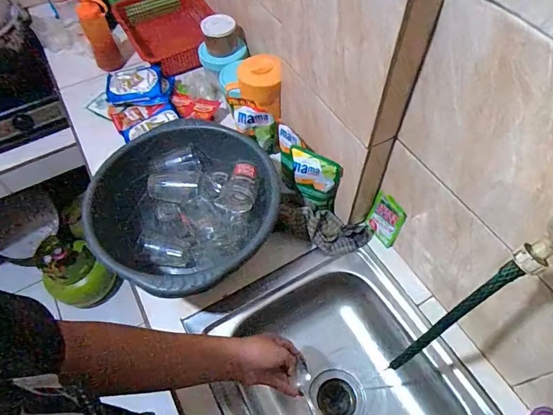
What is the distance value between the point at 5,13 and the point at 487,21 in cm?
123.0

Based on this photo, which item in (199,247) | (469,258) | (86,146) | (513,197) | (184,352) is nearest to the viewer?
(513,197)

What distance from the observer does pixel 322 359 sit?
812 millimetres

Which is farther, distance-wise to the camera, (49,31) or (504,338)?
(49,31)

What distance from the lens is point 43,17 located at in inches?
51.24

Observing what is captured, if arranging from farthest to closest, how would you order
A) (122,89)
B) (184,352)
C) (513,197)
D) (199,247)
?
(122,89), (199,247), (184,352), (513,197)

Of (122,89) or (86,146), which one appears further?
(86,146)

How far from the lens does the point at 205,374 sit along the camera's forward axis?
1.847 ft

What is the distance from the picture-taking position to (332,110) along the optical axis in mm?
694

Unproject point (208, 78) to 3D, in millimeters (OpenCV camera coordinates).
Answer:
(-193, -364, 1092)

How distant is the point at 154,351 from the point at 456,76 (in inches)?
21.17

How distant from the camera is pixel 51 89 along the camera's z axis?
1.19m

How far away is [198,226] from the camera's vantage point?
76.6cm

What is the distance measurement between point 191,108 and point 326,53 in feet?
1.56

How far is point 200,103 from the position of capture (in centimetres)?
103.4

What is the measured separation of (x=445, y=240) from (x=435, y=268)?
0.08 meters

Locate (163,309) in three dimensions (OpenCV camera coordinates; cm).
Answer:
(-21.3, 19.2, 73.3)

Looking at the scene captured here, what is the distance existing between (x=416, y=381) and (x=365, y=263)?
9.62 inches

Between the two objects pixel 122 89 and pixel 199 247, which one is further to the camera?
pixel 122 89

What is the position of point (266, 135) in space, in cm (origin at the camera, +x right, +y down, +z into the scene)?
(-2.4, -17.0, 90.9)

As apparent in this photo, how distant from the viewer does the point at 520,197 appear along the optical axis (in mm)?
488

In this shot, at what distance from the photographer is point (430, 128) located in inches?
22.56

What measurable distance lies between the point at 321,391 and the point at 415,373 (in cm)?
18.9
